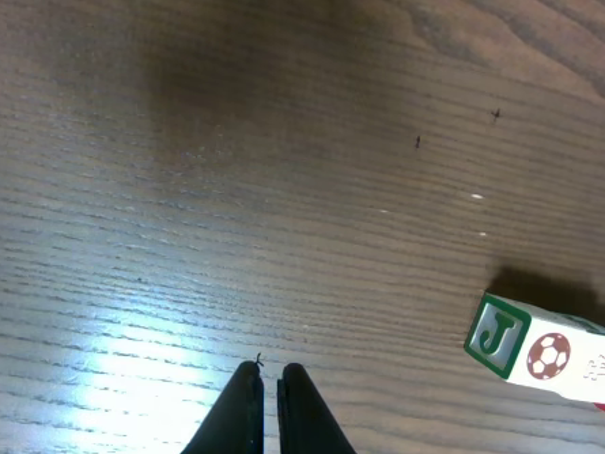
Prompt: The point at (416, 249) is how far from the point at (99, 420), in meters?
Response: 0.148 m

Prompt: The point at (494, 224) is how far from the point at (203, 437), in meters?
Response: 0.175 m

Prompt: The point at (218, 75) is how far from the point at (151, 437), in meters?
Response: 0.146 m

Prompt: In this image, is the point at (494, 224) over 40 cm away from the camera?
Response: No

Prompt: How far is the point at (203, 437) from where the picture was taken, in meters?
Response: 0.062 m

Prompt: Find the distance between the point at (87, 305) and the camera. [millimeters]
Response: 160 mm

